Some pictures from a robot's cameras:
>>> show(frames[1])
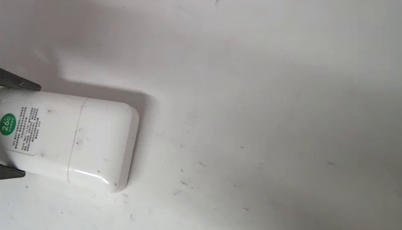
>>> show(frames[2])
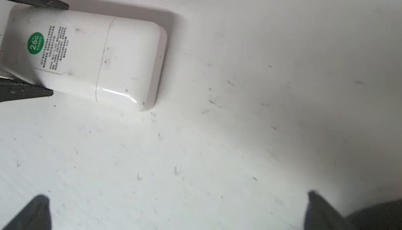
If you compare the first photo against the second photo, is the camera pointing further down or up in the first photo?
up
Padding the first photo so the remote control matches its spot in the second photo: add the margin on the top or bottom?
bottom
